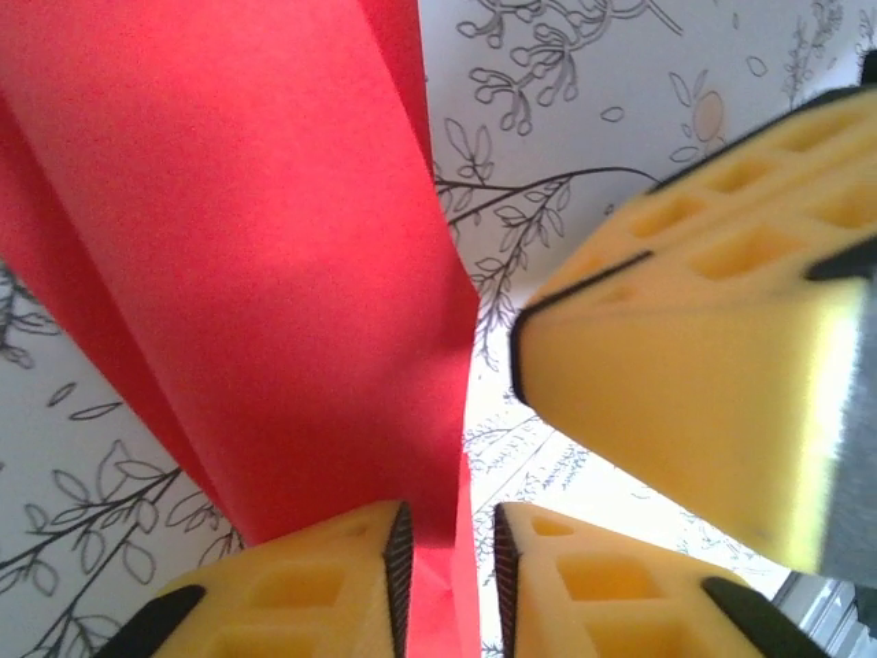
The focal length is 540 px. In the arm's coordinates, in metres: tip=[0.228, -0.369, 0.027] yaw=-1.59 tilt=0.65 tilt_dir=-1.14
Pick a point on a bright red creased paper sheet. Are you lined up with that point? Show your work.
Bright red creased paper sheet: at (224, 218)
Going straight down, the gripper lands at: (437, 512)
Error right in the picture ≈ -0.033 m
Error up in the picture ≈ 0.053 m
Picture right, in the arm's axes = (cos(yaw), sin(yaw)) = (cos(-1.59), sin(-1.59)) = (-0.019, -1.000)
Picture up, in the arm's axes = (-sin(yaw), cos(yaw)) = (1.000, -0.019)
Move = error right × picture right + error up × picture up = -0.033 × (-0.019, -1.000) + 0.053 × (1.000, -0.019) = (0.054, 0.032) m
Goal = tip + move = (0.228, -0.369) + (0.054, 0.032) = (0.282, -0.337) m
Distance to move = √(0.054² + 0.032²) = 0.063 m
Lined up (within 0.02 m)? 0.063 ≥ 0.02, so no
